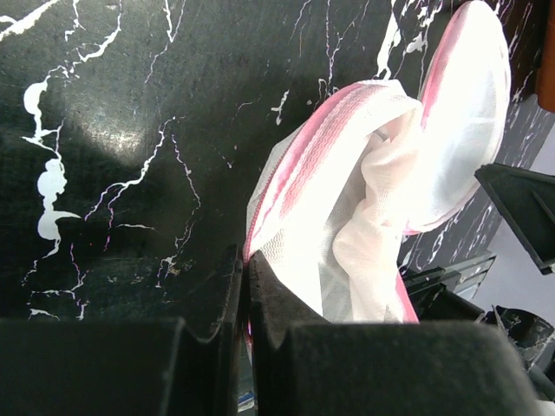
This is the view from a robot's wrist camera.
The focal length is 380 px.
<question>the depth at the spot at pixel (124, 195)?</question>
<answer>About 0.135 meters</answer>
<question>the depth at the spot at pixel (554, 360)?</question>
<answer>About 0.408 meters</answer>
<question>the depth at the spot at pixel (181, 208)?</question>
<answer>About 0.157 meters</answer>
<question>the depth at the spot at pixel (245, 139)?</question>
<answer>About 0.166 meters</answer>
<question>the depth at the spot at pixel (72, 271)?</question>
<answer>About 0.133 meters</answer>
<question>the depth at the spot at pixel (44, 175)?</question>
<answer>About 0.112 meters</answer>
